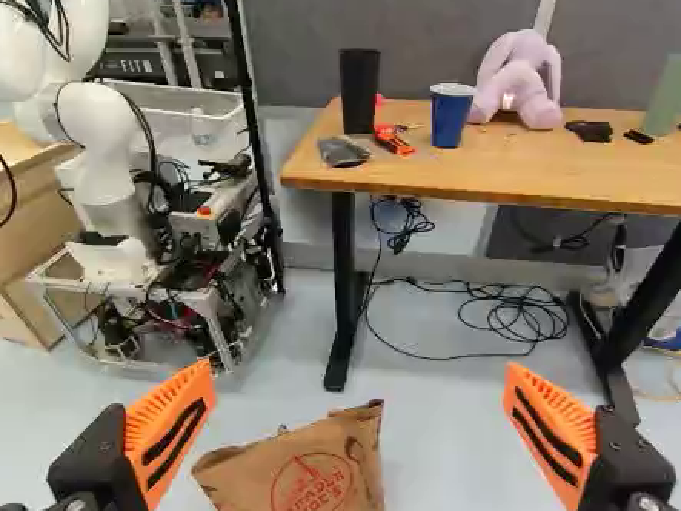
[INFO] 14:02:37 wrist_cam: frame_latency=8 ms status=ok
Prompt: Depth check: which is nearer the camera, the surface at 394,316 or the surface at 177,171?
Response: Of the surface at 394,316 and the surface at 177,171, nearest the camera position is the surface at 177,171.

Prompt: In the actual world, the black cup near 358,90 is how far from the surface at 68,464? In metres, please.
Response: The surface at 68,464 lies at a distance from the black cup near 358,90 of about 0.878m.

Prompt: What's the depth to the black cup near 358,90? In metres, please.
Response: The black cup near 358,90 appears at a camera distance of 0.864m.

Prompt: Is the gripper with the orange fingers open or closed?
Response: It is open

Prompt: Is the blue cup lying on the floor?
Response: No, the blue cup is standing on the table.

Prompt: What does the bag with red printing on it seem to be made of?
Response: Brown paper

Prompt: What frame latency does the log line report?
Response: 8 ms

